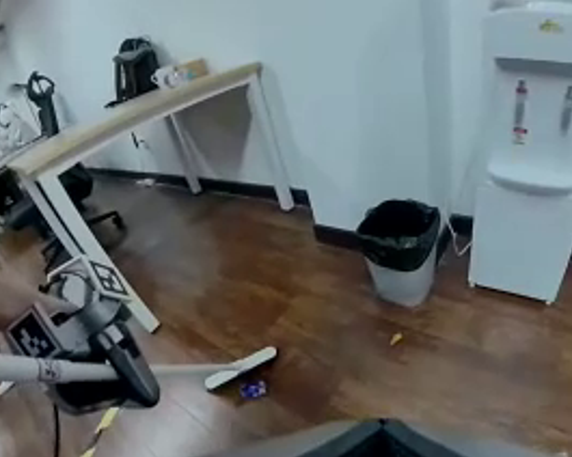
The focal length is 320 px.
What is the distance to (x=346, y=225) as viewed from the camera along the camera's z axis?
128.8 cm

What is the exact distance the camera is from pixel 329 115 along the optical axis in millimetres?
1056

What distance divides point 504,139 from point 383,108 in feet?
1.186

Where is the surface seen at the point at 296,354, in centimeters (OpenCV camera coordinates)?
(2.2, 40.0, 100.6)

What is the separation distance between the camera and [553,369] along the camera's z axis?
25.06 inches

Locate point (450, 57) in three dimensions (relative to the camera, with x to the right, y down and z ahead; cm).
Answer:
(47.6, -55.4, 87.4)

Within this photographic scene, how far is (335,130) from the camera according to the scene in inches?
42.05

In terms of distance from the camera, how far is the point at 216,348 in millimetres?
1140

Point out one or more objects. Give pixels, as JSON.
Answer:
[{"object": "water dispenser", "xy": [549, 63]}]

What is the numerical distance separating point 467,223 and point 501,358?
1.971 feet

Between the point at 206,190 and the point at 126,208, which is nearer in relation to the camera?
the point at 206,190

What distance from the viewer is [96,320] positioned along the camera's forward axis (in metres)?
0.361

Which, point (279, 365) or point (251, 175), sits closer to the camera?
point (279, 365)

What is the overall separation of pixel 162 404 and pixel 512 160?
1.281m

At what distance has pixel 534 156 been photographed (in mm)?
644

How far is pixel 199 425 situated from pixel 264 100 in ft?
4.410

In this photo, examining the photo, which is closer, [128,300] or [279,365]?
[128,300]

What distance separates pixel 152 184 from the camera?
9.512 feet
